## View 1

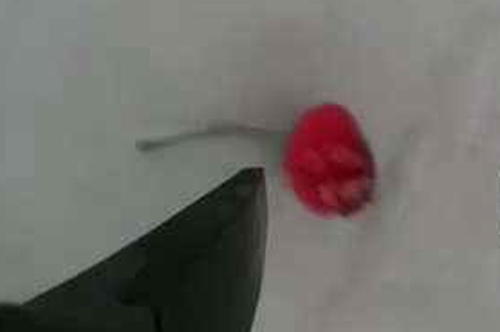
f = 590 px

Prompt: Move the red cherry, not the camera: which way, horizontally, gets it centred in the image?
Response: Left.

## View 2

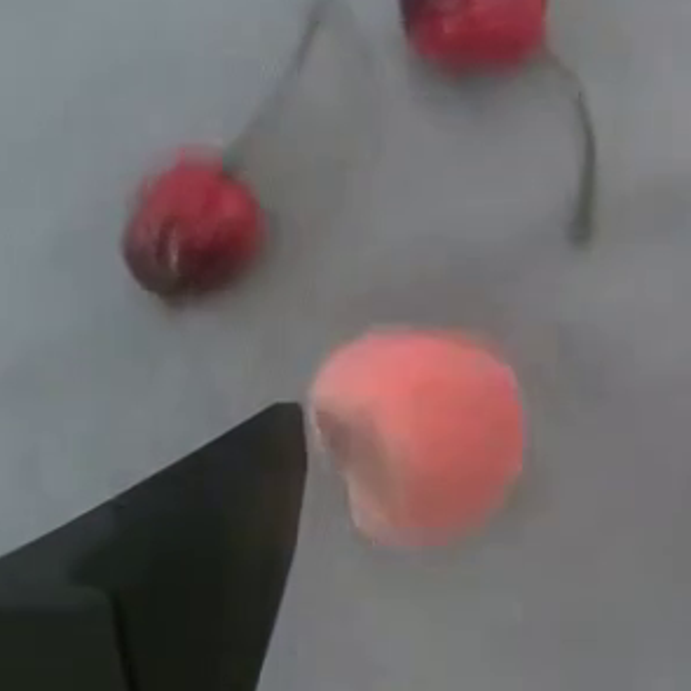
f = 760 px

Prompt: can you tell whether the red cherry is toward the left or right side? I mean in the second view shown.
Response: Left.

